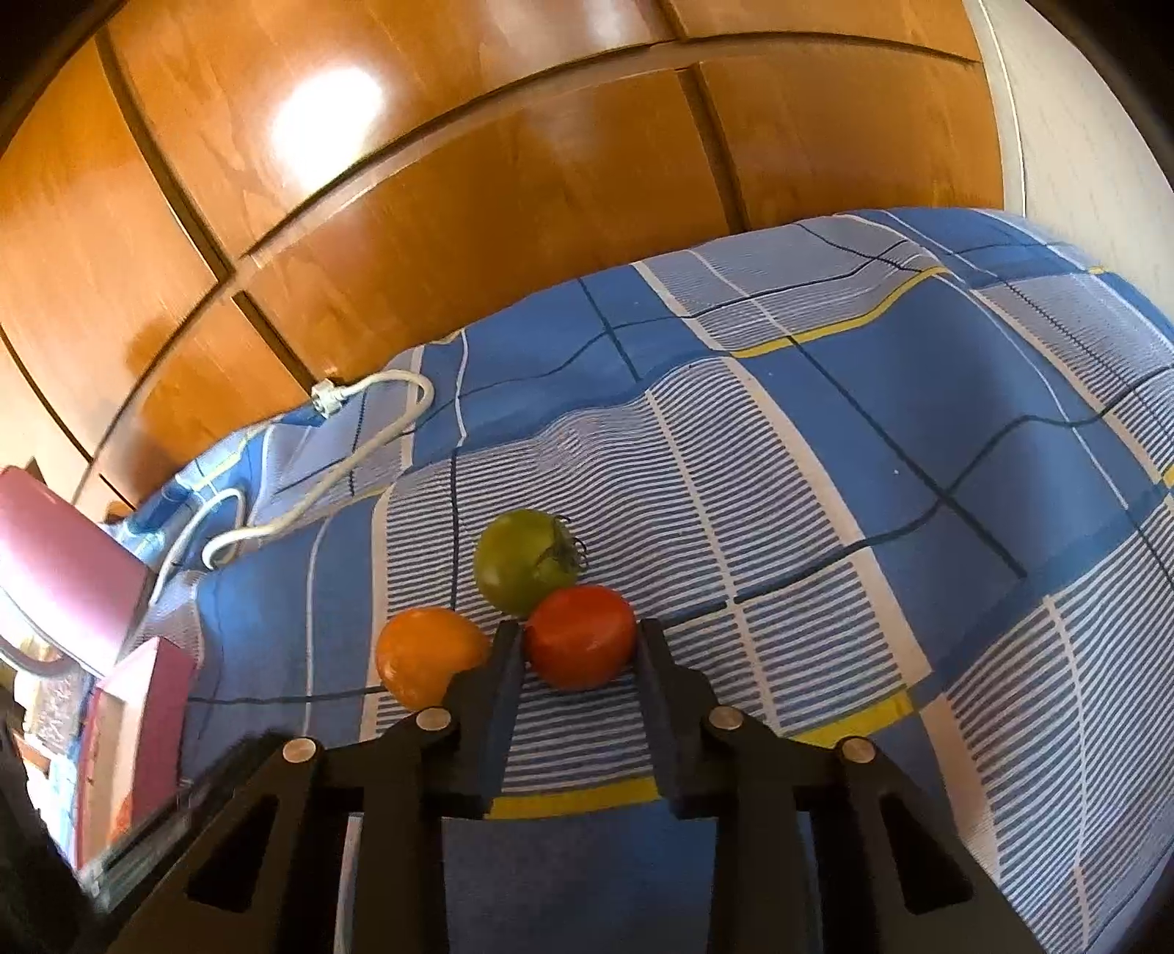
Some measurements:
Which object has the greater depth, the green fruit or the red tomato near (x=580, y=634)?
the green fruit
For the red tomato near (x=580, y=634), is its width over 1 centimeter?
yes
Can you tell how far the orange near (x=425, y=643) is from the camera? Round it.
12 centimeters
